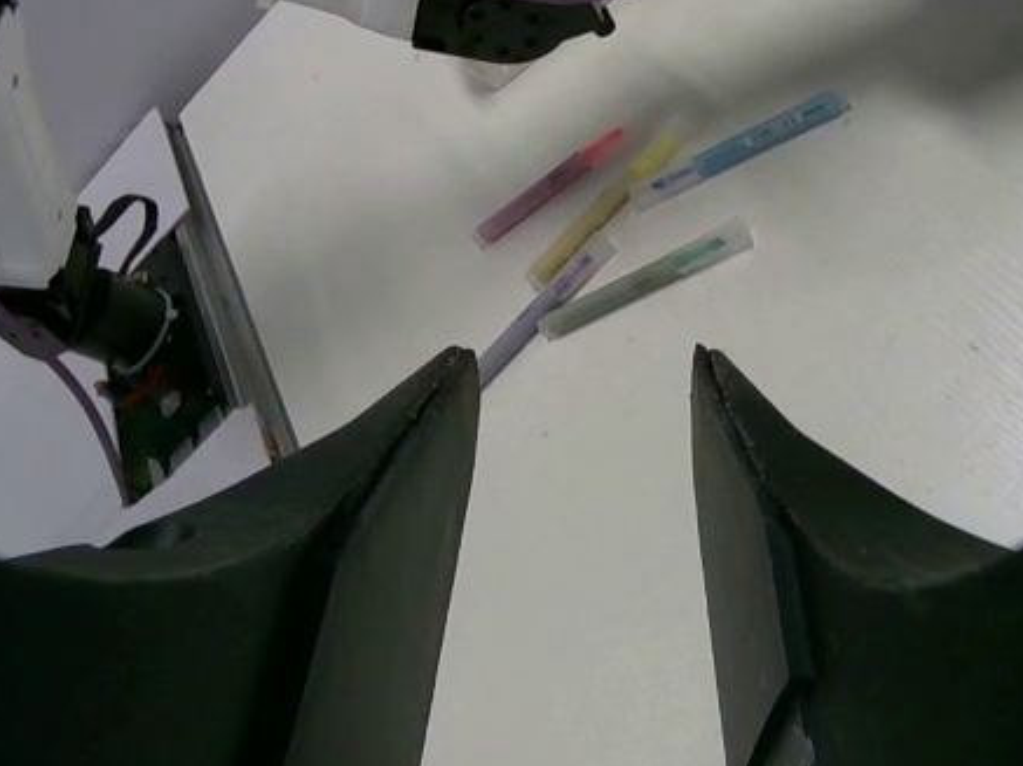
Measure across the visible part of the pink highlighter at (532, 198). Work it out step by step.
True span ≈ 10.8 cm
Opposite edges: (476, 239), (626, 131)
Span in pixels = √((626 - 476)² + (239 - 131)²) = 185 px
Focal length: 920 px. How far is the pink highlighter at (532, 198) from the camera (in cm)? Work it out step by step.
Distance = focal length · true span / span in pixels = 920 · 10.8 / 185 = 53.7 cm
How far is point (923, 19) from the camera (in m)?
0.428
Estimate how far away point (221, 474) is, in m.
0.566
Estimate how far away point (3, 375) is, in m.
0.812
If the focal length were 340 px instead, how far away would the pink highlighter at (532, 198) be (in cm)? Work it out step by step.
Distance = focal length · true span / span in pixels = 340 · 10.8 / 185 = 19.8 cm
